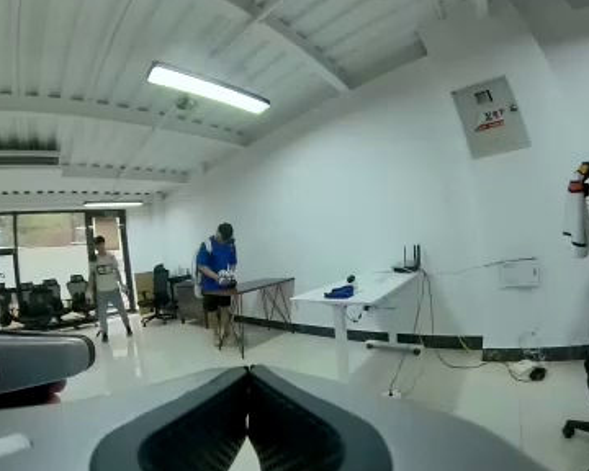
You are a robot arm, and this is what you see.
Where along the depth axis is pixel column 213, row 305, counting from the camera?
=> Pixel column 213, row 305 appears at a camera distance of 8.6 feet.
Where along the depth axis is pixel column 110, row 376, counting from the camera?
=> Pixel column 110, row 376 appears at a camera distance of 5.7 feet.
Where along the depth axis is pixel column 108, row 373, counting from the camera?
=> Pixel column 108, row 373 appears at a camera distance of 5.9 feet.
Where along the depth axis is pixel column 79, row 331, counting from the camera?
=> Pixel column 79, row 331 appears at a camera distance of 10.0 feet.
Where along the depth axis is pixel column 193, row 61, counting from the camera?
=> Pixel column 193, row 61 appears at a camera distance of 5.7 feet.
Where along the depth axis is pixel column 54, row 221, counting from the camera?
=> Pixel column 54, row 221 appears at a camera distance of 11.3 feet.
